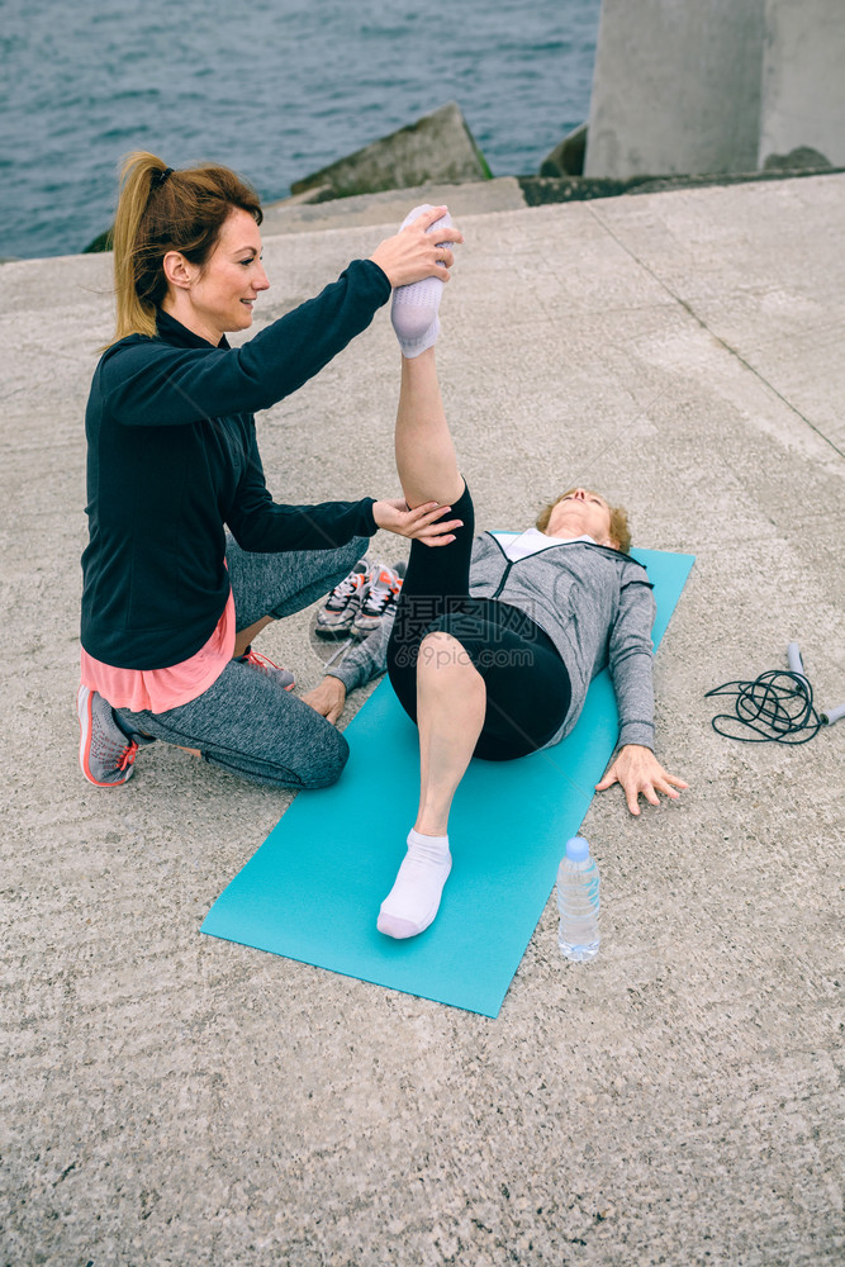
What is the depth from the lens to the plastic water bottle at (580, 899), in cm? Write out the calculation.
Opposite edges: (578, 836), (578, 961)
Actual size across the line of sight ≈ 27.1 cm
Size in the image = 961 − 836 = 125 px
Focal length ≈ 940 px
Depth = focal length × actual size ÷ size in the image = 940 × 27.1 ÷ 125 = 203.8 cm
